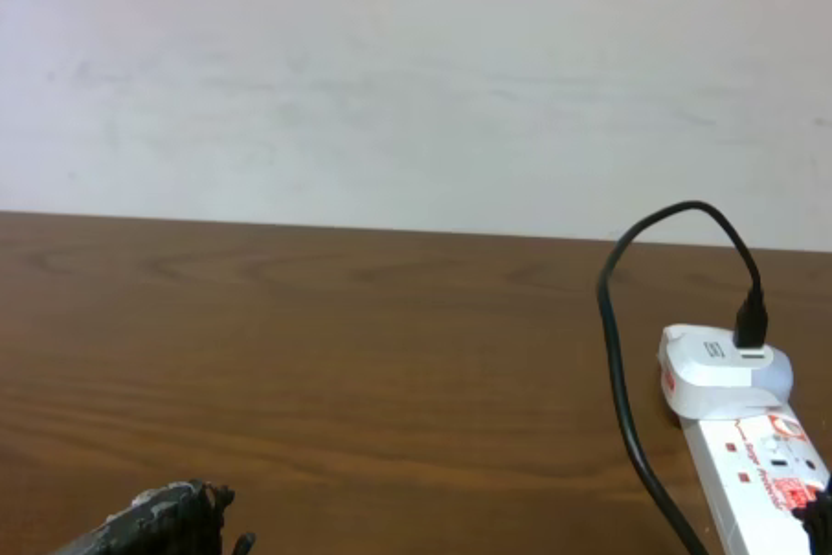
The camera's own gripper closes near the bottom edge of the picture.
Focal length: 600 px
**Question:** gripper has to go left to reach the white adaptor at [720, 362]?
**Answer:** no

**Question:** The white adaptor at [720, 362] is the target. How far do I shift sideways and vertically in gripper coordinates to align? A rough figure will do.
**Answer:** You'd move 12 cm to the right and 9 cm down.

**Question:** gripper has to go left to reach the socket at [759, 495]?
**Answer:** no

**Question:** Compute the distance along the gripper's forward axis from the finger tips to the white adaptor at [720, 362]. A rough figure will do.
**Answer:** I'd say 22 cm.

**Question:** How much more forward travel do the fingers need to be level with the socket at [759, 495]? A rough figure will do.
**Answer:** 16 cm from the fingertips.

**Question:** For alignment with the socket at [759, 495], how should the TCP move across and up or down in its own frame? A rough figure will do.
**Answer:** The alignment correction needed for the socket at [759, 495] in the tool frame is 12 cm to the right and 13 cm down.

